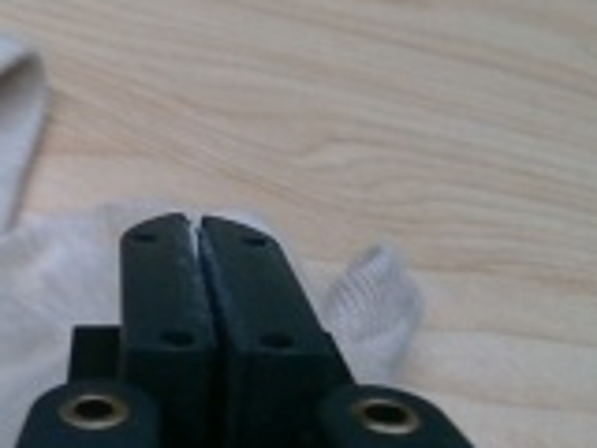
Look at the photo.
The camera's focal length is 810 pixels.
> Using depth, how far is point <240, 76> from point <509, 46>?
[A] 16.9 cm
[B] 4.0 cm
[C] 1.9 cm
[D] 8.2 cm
[D]
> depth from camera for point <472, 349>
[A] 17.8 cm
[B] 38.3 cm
[A]
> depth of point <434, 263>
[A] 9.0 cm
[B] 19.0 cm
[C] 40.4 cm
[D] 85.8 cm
[B]
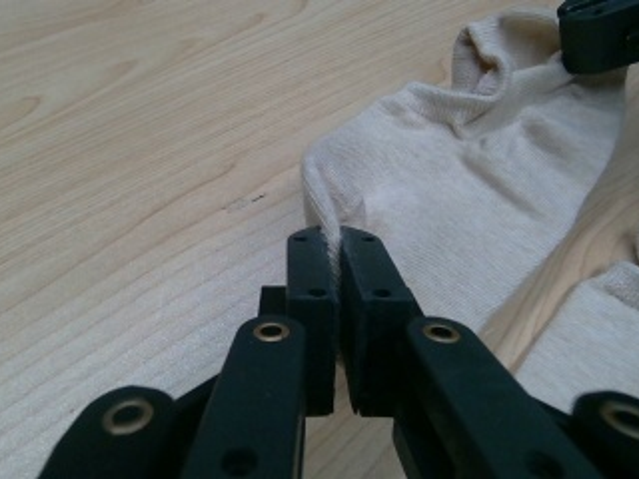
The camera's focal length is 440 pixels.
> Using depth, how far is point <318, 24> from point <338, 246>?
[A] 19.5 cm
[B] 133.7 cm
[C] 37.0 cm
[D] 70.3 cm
[A]
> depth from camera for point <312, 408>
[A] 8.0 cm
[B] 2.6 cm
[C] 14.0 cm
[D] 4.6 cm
[A]
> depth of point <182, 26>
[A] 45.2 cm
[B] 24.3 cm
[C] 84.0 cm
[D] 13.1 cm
[B]
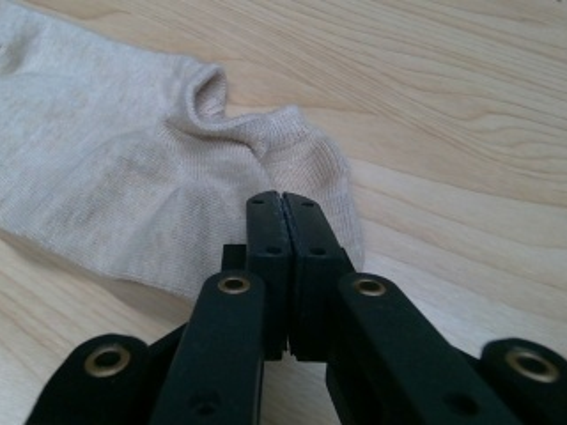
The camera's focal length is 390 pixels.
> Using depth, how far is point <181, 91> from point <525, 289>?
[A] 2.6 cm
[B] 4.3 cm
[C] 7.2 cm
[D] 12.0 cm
[D]
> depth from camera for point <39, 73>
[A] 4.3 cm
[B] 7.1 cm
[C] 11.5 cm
[C]
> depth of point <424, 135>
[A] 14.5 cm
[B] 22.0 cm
[A]
